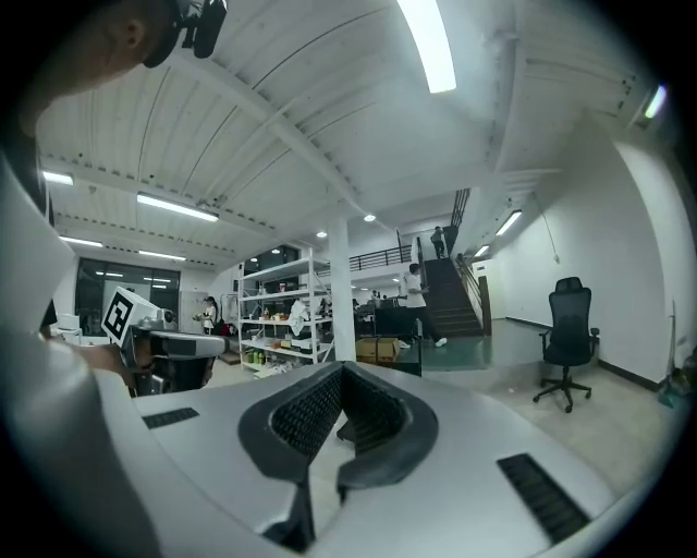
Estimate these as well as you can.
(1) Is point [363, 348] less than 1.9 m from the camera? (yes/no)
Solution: no
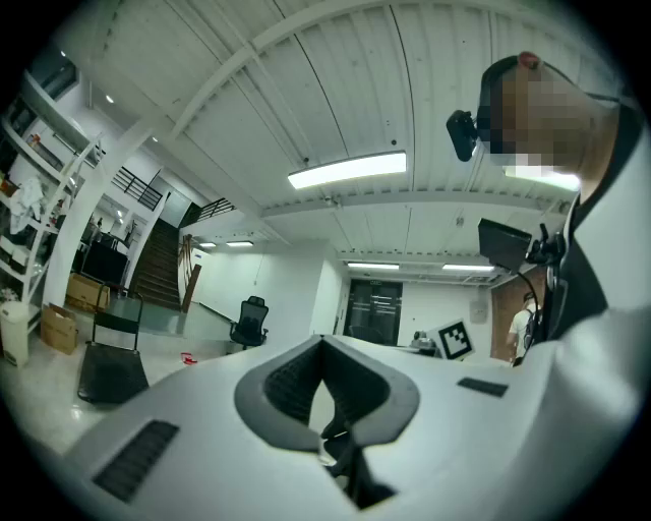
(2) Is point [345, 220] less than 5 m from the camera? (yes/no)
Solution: yes
